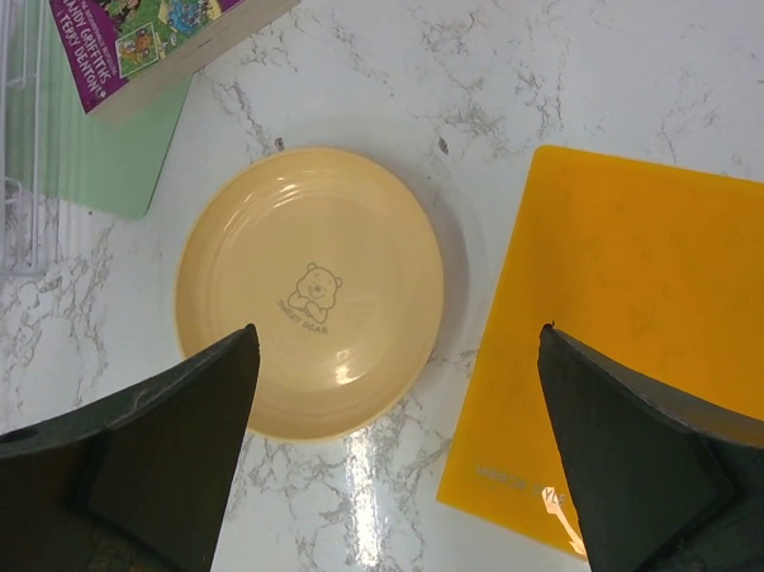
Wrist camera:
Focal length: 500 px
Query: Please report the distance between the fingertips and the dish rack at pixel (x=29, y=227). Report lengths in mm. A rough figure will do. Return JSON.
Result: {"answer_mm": 444}
